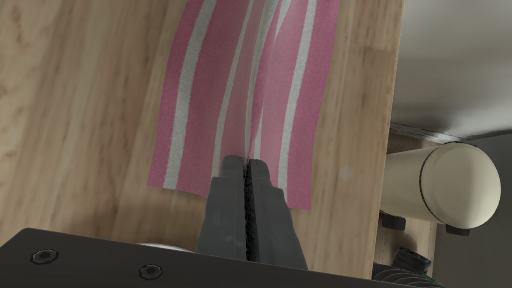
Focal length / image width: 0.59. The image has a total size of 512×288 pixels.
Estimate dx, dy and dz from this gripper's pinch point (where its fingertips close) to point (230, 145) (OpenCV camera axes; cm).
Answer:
(-0.9, -1.8, 2.2)

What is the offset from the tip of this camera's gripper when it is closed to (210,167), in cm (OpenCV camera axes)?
(-2.5, -0.2, 4.2)

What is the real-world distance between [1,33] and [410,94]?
0.913 m

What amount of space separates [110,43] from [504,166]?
120.8 cm

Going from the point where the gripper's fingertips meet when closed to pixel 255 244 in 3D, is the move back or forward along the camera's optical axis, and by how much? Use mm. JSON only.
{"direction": "back", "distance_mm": 82}

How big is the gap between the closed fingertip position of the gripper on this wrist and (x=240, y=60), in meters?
0.092

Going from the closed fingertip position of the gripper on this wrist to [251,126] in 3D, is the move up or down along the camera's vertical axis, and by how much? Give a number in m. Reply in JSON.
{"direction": "up", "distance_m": 0.029}

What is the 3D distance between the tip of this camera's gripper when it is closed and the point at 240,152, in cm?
1.7

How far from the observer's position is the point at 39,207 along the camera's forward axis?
0.235 meters

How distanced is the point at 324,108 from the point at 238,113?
0.102m

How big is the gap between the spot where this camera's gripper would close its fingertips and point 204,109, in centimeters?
8.9

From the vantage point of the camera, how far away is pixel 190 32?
267 mm

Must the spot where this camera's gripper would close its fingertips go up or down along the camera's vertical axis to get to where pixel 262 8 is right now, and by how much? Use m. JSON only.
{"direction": "up", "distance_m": 0.107}

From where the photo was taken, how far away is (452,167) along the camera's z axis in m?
0.867

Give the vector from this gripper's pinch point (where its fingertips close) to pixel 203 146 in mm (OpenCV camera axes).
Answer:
(-33, -17, 56)

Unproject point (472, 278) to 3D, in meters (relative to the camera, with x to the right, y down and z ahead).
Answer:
(0.733, 0.455, 1.038)

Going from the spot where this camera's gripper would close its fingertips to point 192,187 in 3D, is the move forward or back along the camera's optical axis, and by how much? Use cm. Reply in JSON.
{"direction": "forward", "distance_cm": 5.3}

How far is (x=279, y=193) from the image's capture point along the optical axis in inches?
5.55

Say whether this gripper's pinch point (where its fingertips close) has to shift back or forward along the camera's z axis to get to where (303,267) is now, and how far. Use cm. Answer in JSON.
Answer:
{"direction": "back", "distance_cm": 9.2}

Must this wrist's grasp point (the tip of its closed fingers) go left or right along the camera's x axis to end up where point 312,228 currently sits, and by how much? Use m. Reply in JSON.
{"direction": "right", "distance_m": 0.057}
